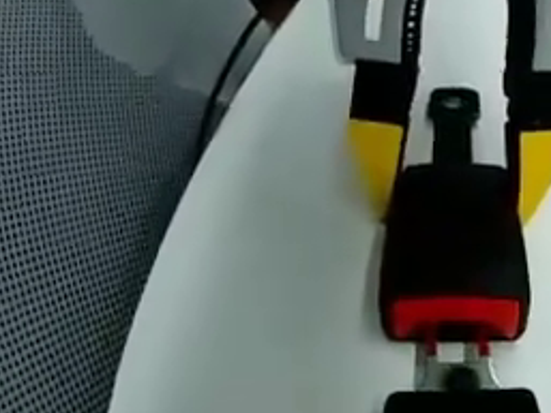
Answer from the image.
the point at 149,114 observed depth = 28 centimetres.
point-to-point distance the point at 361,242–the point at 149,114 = 16 centimetres.
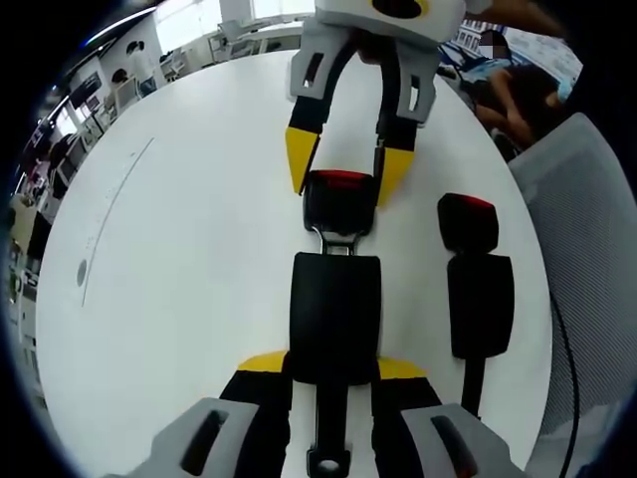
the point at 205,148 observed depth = 20 centimetres.
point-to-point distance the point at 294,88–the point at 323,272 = 12 centimetres.
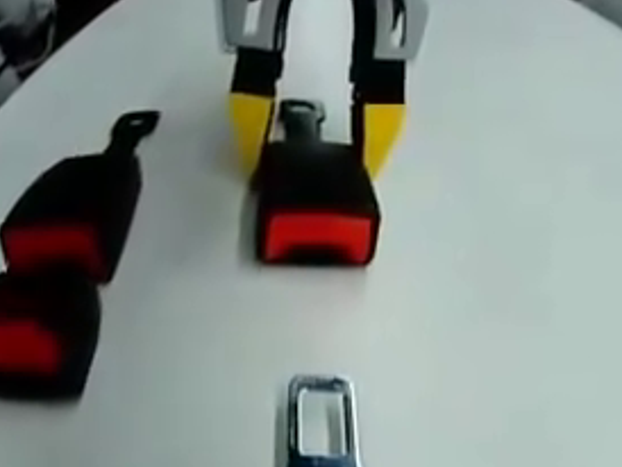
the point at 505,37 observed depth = 58 centimetres.
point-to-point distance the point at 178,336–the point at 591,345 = 18 centimetres.
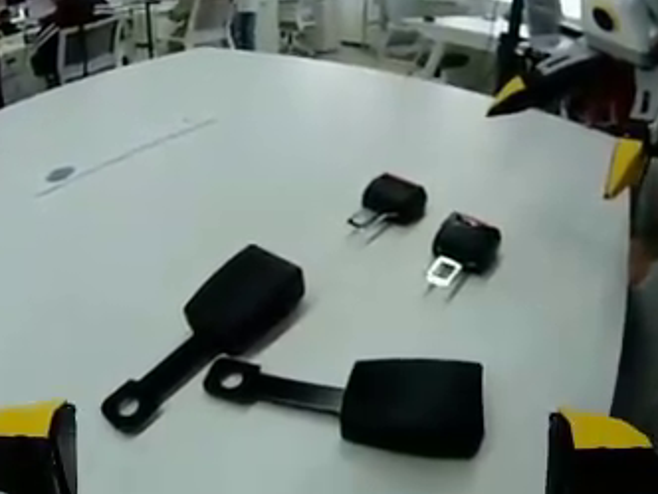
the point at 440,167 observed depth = 48 centimetres.
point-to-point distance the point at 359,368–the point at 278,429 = 6 centimetres.
